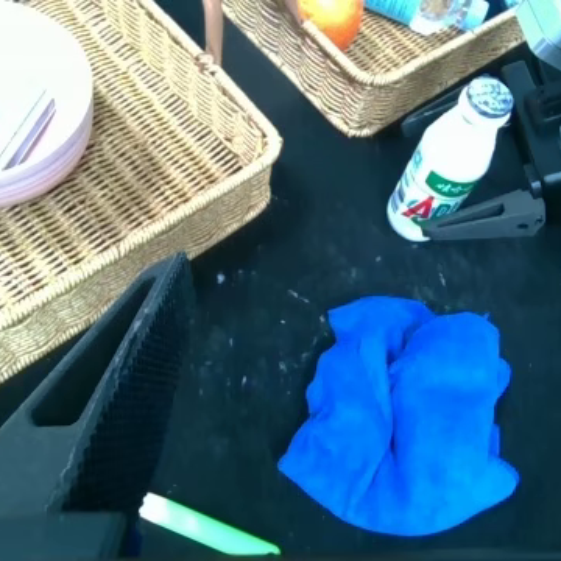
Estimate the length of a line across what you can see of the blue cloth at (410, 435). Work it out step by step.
Real span ≈ 14.5 cm
Endpoints: (378, 531), (451, 315)
Span in the image = √((451 − 378)² + (531 − 315)²) = 228 px
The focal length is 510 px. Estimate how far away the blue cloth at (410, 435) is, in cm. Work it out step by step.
Distance from the camera = focal length × real span / span in the image = 510 × 14.5 / 228 = 32.4 cm
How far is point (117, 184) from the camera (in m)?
0.384
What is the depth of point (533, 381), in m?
0.392
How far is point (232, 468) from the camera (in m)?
0.322
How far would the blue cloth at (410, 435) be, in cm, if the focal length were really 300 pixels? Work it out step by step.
Distance from the camera = focal length × real span / span in the image = 300 × 14.5 / 228 = 19.1 cm
